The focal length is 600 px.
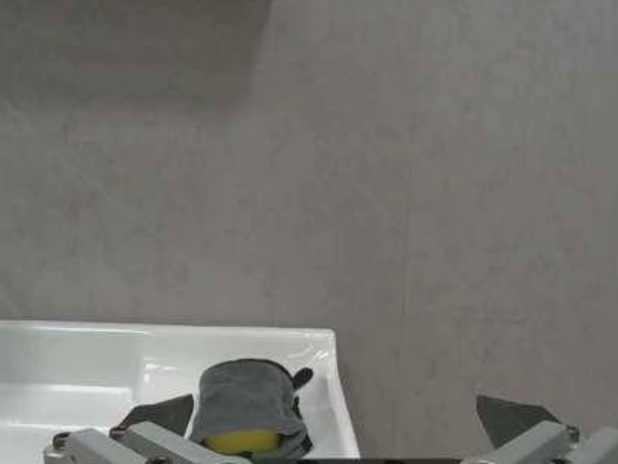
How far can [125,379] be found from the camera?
25.94 inches

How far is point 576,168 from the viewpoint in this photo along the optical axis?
709 mm

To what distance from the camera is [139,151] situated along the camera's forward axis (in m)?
0.672

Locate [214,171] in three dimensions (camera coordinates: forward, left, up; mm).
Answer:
(680, 107, 68)

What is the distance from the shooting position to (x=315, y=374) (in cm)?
64.3

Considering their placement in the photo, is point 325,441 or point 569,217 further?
point 569,217

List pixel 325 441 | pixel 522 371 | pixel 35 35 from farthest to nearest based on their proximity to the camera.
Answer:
pixel 522 371 > pixel 35 35 > pixel 325 441

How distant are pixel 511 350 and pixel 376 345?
170 millimetres

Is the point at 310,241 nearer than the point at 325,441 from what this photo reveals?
No

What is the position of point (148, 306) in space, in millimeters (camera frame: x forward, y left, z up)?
(692, 188, -87)

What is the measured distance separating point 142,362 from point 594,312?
21.51 inches

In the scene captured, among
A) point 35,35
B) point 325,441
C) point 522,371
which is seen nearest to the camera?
point 325,441

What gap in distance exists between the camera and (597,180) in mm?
712

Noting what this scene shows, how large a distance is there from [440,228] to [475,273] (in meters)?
0.072

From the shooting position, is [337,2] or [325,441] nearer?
[325,441]

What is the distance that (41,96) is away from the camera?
65.8cm

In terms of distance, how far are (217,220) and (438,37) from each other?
0.324 metres

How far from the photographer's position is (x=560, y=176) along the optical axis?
709mm

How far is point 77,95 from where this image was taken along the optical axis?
0.661 metres

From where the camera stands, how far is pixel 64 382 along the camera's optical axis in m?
0.659

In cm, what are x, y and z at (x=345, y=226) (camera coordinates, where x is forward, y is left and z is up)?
(69.8, -4.2, 0.6)

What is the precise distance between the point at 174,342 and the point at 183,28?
1.139 feet

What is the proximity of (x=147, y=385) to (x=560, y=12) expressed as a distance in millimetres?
626
